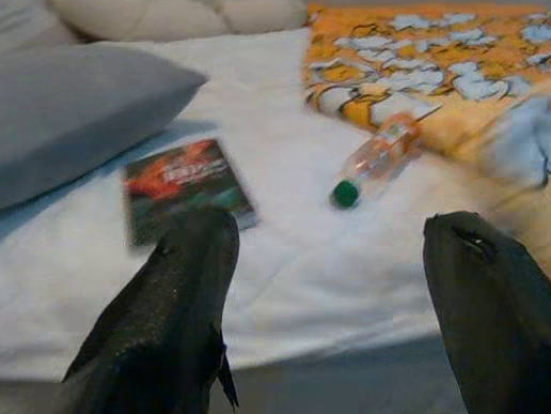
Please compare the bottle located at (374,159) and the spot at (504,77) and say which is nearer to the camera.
bottle located at (374,159)
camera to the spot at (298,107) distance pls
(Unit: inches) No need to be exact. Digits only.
31
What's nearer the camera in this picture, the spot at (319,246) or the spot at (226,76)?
spot at (319,246)
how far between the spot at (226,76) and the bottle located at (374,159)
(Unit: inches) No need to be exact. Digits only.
21
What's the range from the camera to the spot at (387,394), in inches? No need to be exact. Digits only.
18
